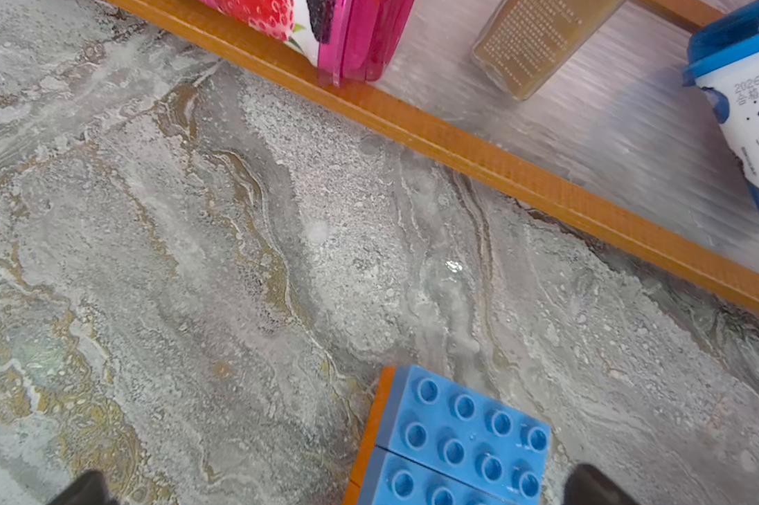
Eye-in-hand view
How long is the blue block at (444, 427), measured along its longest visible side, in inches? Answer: 2.6 inches
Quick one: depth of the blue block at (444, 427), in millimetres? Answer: 180 millimetres
